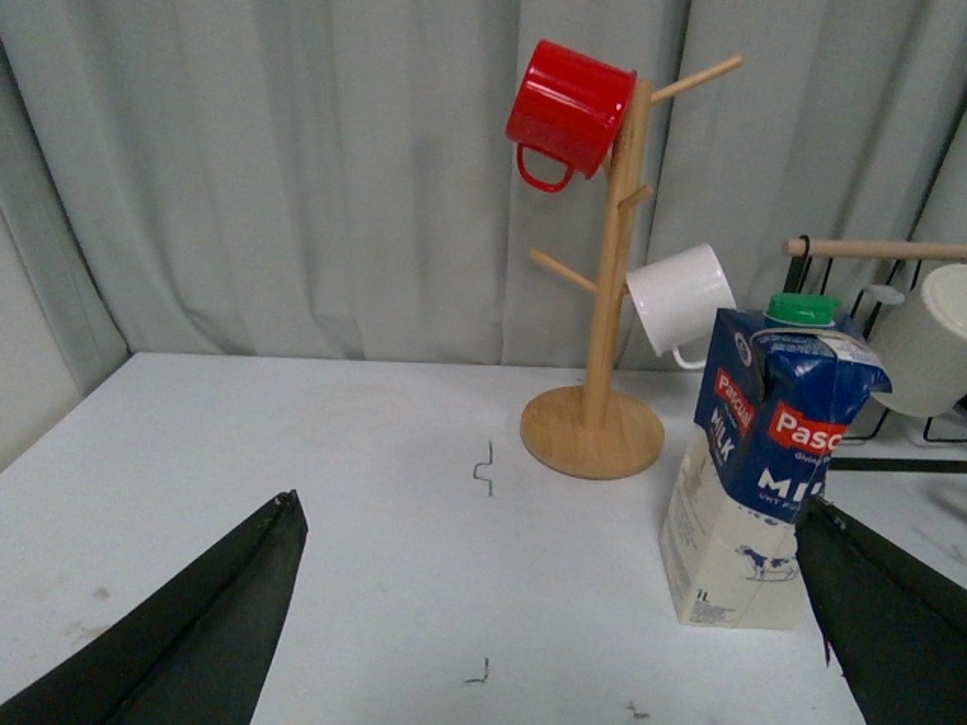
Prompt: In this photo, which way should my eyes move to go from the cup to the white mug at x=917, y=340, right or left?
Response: Right

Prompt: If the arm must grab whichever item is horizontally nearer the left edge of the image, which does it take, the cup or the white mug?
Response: The cup

